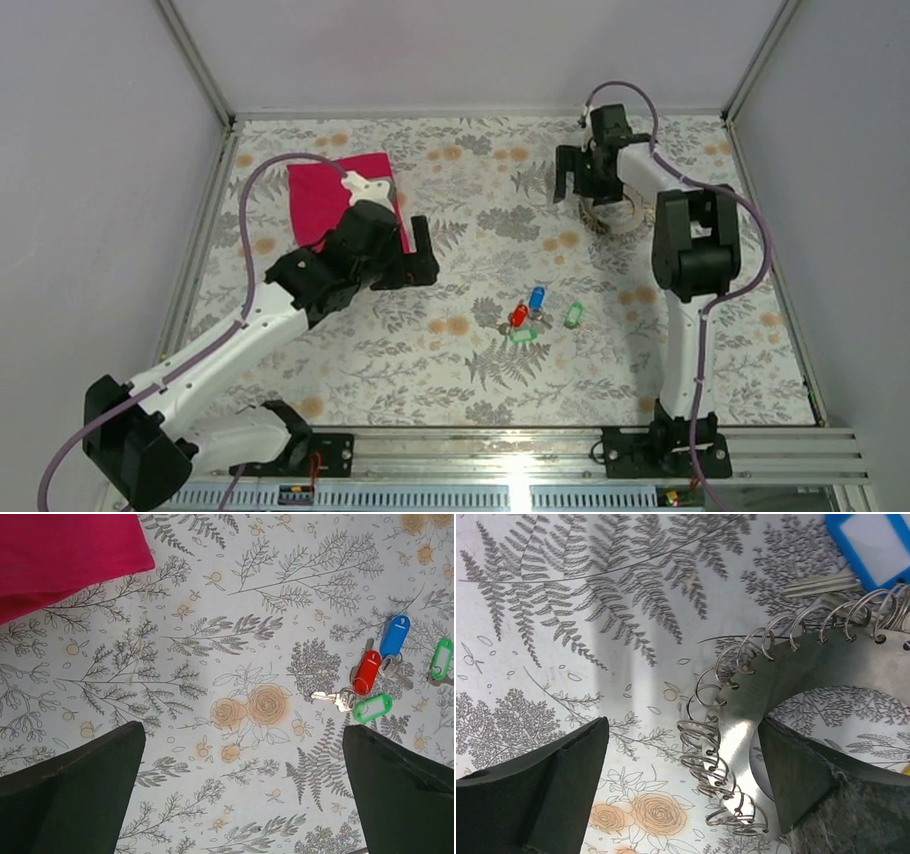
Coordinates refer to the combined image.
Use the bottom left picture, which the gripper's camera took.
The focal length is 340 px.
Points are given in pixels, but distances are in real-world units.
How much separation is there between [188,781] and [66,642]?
0.519 ft

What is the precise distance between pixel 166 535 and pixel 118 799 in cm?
23.8

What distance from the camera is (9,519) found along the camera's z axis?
24.2 centimetres

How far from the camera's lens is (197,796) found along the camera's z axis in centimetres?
31.9

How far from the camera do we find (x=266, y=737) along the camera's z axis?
0.331 meters

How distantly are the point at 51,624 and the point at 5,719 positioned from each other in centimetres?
8.2

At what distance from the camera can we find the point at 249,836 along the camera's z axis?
0.336m

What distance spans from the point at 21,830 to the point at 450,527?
1.497 feet

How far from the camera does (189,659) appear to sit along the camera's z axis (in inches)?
12.07

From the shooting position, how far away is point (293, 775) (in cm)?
34.1

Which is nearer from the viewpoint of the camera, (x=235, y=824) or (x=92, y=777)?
(x=92, y=777)

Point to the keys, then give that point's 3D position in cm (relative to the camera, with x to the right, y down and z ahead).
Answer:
(368, 671), at (14.7, -1.2, 34.4)

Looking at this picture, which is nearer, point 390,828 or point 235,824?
point 390,828

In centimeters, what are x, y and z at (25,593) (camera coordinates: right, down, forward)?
(-14.2, -6.4, 24.9)

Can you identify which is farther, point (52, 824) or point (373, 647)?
point (373, 647)

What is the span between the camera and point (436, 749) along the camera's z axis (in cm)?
38.3

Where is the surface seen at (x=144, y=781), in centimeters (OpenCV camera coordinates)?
(-7.3, 8.7, 30.7)

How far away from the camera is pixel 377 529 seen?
0.339 metres
